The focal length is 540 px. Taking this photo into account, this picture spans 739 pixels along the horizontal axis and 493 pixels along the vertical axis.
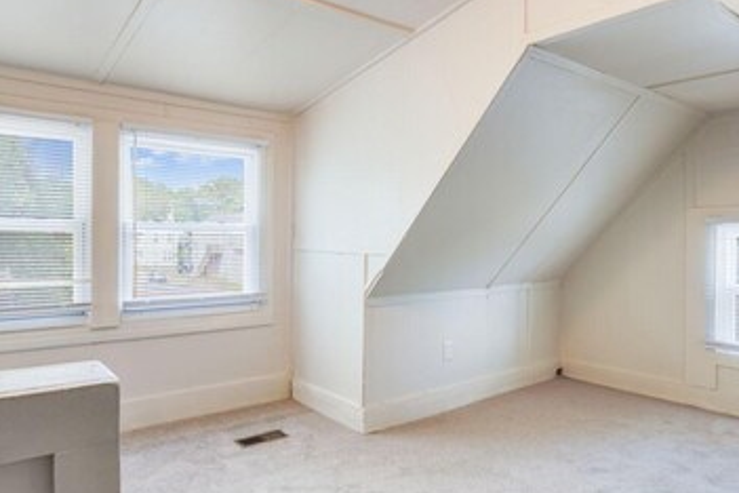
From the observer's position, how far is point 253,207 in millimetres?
3688

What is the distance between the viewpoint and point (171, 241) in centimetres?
337

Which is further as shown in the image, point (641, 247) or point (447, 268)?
point (641, 247)

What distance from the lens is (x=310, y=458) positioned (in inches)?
111

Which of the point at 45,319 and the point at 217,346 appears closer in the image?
the point at 45,319

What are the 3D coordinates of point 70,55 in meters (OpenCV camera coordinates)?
(-1.51, -0.95, 2.75)

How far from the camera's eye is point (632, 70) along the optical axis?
107 inches

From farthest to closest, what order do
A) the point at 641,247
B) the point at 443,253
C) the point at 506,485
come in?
the point at 641,247, the point at 443,253, the point at 506,485

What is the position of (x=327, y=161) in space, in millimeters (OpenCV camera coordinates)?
(-272, -542, 3494)

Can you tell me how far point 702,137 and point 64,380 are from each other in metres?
4.07

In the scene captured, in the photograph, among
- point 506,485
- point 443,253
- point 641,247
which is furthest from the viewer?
point 641,247

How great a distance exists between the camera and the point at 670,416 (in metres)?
3.50

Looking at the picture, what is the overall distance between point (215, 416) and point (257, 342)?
550 millimetres

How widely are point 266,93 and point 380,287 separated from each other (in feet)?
4.56

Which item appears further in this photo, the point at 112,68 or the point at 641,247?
the point at 641,247

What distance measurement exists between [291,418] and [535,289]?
2.17 m

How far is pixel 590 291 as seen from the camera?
171 inches

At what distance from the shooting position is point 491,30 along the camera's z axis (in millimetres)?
2466

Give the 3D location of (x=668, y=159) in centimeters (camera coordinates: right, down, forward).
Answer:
(212, -61, 385)

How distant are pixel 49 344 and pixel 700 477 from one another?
11.2 feet

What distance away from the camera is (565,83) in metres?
2.65

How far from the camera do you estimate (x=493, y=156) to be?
2802 millimetres

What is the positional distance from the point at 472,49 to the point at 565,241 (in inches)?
77.6
